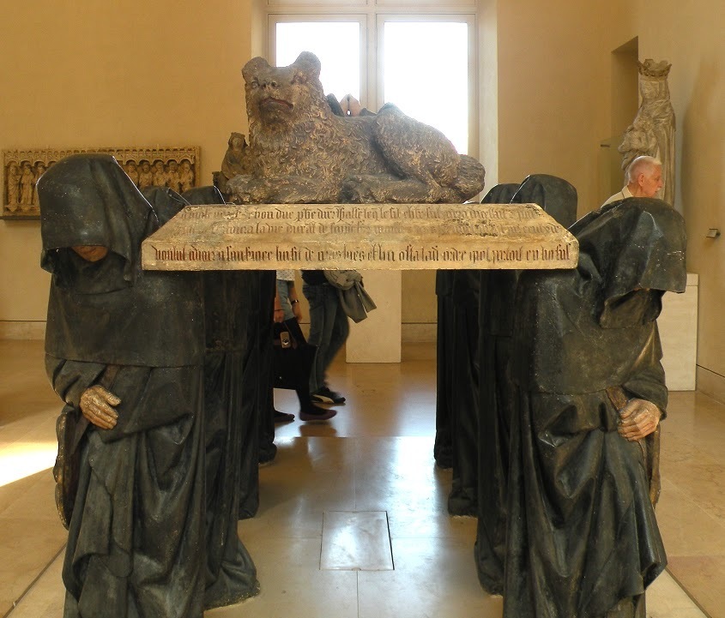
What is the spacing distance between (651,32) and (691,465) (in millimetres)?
5563

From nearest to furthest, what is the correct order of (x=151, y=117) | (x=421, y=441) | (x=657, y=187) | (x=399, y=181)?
(x=399, y=181)
(x=421, y=441)
(x=657, y=187)
(x=151, y=117)

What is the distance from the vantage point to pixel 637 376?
8.86 ft

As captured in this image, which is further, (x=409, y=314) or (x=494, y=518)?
(x=409, y=314)

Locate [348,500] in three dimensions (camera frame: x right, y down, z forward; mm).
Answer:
(-78, 1085, 4531)

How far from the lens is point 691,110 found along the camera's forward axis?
781cm

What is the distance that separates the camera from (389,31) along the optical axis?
11.0 m

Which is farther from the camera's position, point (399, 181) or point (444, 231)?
point (399, 181)

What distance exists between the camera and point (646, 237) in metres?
2.43

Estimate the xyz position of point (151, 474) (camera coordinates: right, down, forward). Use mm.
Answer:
(-732, 574, 2770)

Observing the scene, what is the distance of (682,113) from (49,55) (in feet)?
25.2

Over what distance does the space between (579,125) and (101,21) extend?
6215 millimetres

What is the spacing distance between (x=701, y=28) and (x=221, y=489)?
260 inches

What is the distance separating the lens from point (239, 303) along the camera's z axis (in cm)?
359

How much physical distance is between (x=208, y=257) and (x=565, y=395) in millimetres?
1240

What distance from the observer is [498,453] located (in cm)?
329

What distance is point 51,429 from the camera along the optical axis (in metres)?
6.01

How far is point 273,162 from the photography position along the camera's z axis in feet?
10.9

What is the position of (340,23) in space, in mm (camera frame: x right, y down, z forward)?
(-306, -3923, 10969)

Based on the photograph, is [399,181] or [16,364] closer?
[399,181]

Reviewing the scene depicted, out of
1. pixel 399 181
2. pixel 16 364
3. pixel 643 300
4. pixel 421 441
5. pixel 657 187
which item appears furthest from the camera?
pixel 16 364

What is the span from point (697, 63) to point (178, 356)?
6670 mm

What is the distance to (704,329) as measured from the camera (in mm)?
7371
